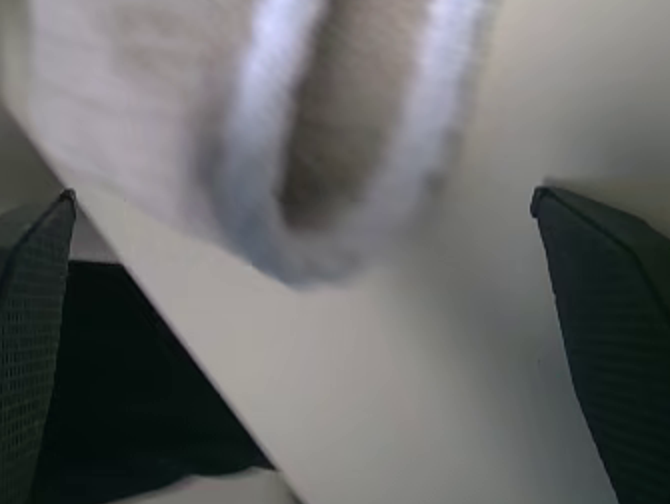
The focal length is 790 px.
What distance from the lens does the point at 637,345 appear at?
0.326 feet

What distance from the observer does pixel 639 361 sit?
0.325 ft

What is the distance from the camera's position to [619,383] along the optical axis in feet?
0.341

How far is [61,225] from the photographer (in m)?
0.118

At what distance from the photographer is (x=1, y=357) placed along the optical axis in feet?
0.302

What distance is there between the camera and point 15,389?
0.096 m

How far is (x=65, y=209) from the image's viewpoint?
0.391ft

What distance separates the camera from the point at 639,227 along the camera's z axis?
0.111m

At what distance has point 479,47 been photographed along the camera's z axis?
146 mm
